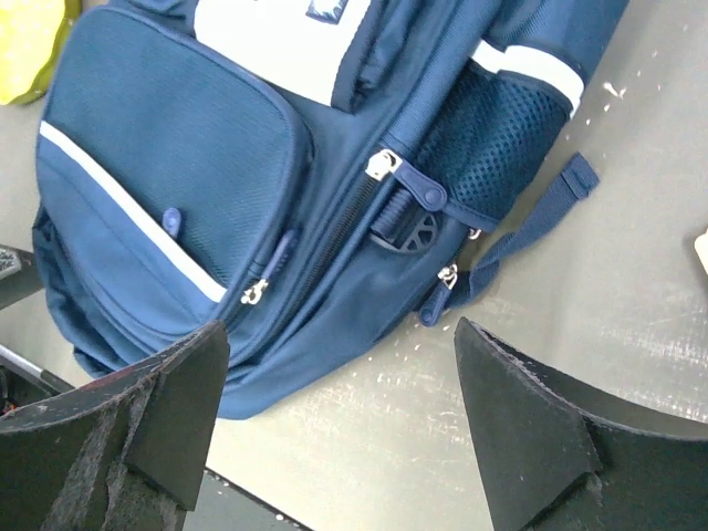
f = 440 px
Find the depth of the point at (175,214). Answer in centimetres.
24.6cm from the camera.
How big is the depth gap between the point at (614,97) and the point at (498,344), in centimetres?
I'd say 12.2cm.
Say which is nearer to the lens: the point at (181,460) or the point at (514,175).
The point at (181,460).
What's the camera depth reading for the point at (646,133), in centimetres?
About 22.9cm from the camera.
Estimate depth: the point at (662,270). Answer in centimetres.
22.0cm.
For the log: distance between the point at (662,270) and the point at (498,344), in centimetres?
Just about 15.9cm.
